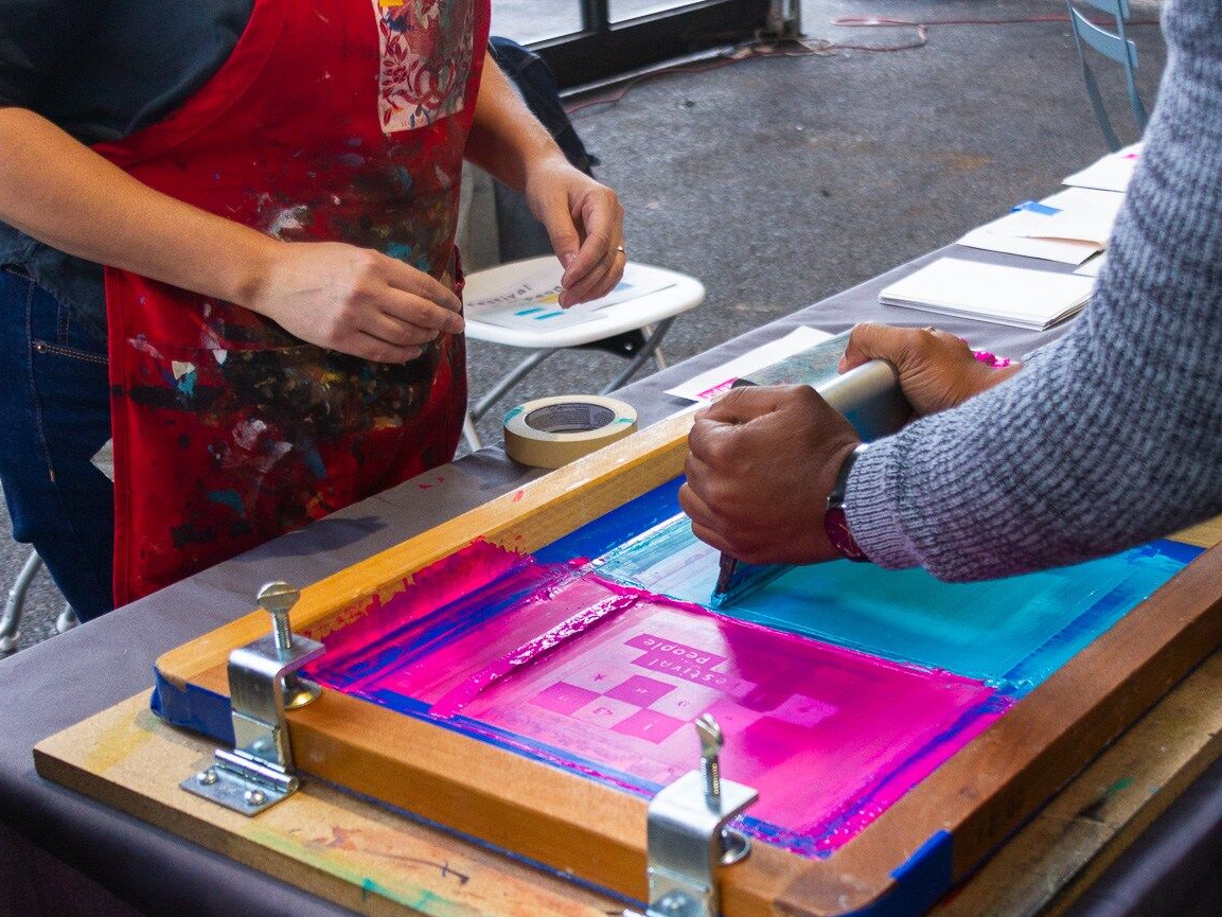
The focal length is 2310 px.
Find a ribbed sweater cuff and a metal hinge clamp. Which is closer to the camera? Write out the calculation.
Ribbed sweater cuff: pixel (881, 506), depth ≈ 134.4 cm
Metal hinge clamp: pixel (685, 876), depth ≈ 119.8 cm
Comparison: 119.8 < 134.4
Closer: metal hinge clamp
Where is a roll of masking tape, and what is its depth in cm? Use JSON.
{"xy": [566, 428], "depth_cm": 188.3}
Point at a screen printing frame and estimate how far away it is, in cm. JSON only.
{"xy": [769, 881], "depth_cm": 119.2}
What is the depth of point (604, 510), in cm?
165.9
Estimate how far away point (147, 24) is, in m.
1.563
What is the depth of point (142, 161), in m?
1.616
